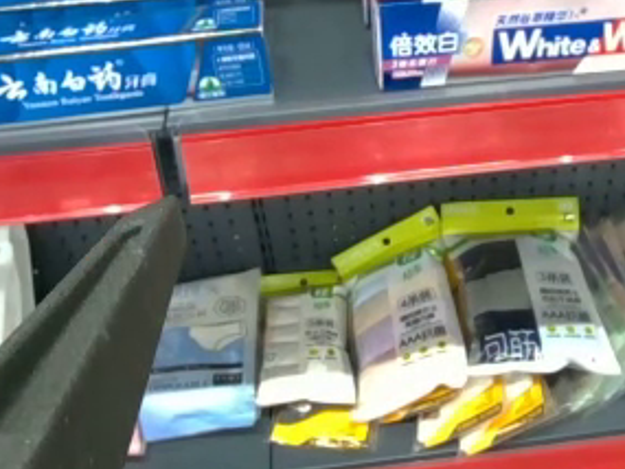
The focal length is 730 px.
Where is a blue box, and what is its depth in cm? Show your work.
Location: (126, 64)
Edge pixels: (95, 22), (104, 116)
Size in the image = √((104 - 95)² + (116 - 22)²) = 94 px
Real size ≈ 5.2 cm
Depth = focal length · real size / size in the image = 730 · 5.2 / 94 = 40.4 cm
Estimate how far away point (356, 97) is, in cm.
42.1
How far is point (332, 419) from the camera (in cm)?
72.4
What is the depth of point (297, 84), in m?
0.435
